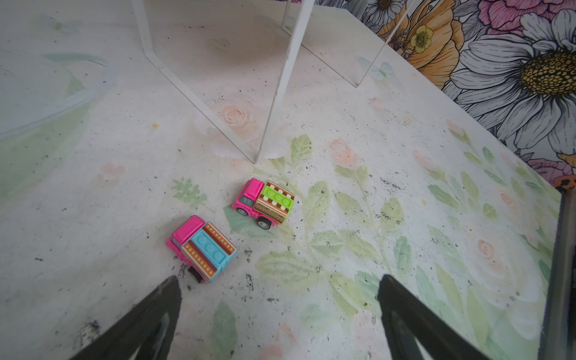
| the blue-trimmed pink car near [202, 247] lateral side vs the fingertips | left |
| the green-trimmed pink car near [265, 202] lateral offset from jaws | 1 cm to the left |
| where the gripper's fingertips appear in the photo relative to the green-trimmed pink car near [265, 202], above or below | below |
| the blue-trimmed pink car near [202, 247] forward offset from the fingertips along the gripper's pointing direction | 4 cm |
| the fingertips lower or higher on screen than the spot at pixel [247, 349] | higher |
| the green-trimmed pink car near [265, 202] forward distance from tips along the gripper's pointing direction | 8 cm |
